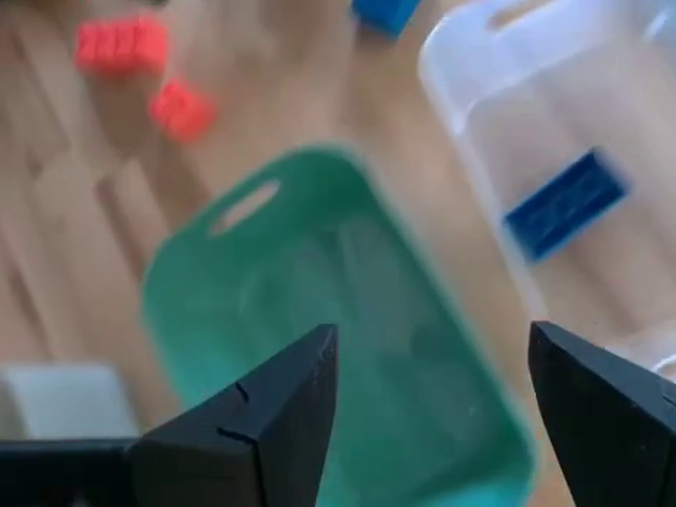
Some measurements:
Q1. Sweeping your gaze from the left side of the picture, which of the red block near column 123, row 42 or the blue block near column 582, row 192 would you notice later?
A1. the blue block

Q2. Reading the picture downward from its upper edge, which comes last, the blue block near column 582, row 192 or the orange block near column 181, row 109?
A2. the blue block

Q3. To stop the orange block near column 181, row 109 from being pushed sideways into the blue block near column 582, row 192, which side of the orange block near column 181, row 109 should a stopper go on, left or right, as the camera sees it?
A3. right

